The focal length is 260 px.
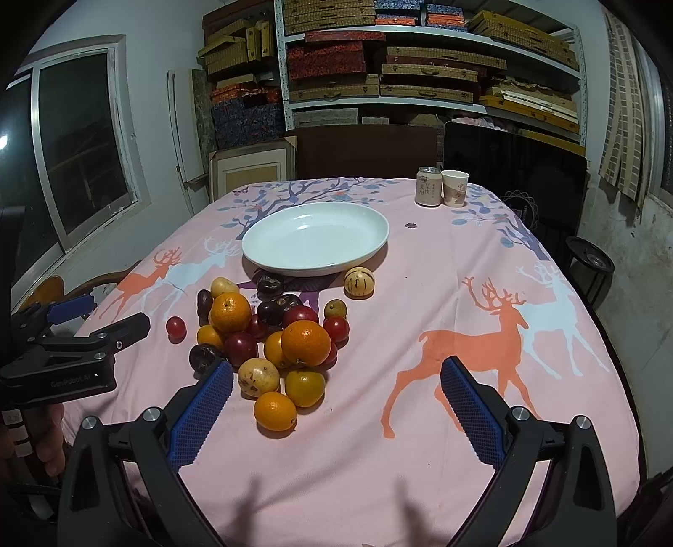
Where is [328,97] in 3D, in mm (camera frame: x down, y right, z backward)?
(-1087, -58, -1201)

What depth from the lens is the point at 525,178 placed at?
1.088 m

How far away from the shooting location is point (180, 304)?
35.4cm

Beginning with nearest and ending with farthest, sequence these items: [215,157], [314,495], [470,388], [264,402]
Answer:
[470,388]
[314,495]
[264,402]
[215,157]

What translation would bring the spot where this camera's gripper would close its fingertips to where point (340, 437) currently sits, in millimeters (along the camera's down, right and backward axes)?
(92, 1, -66)

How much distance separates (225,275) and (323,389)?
279mm

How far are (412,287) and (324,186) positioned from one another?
50.2cm

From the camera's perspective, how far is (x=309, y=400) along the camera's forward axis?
8.38 inches

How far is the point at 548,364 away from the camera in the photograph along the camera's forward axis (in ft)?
0.712

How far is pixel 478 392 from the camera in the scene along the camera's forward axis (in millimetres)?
77

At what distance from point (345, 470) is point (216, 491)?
0.114 meters

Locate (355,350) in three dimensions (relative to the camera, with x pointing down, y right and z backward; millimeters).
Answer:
(69, 19, -274)

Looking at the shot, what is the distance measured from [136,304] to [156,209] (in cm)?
124.7

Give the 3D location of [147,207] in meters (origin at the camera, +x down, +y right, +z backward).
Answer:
(-0.463, -1.115, -1.158)

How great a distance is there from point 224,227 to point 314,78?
1.199 metres

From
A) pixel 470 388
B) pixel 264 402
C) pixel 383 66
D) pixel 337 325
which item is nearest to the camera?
pixel 470 388

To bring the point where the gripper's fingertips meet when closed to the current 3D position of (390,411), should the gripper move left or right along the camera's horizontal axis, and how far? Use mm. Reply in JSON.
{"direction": "right", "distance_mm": 45}

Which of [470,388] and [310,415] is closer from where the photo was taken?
[470,388]

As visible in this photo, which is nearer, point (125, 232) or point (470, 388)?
point (470, 388)

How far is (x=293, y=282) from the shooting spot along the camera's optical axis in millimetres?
379

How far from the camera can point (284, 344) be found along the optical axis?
0.223 m

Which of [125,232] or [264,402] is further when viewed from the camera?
[125,232]

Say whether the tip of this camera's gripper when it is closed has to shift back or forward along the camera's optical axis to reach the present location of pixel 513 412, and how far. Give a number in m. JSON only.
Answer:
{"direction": "back", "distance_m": 0.067}

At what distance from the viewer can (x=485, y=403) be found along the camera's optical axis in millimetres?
71

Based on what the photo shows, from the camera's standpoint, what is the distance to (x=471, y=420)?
0.244 feet

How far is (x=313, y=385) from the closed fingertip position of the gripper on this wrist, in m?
0.102

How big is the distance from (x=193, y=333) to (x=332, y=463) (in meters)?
0.245
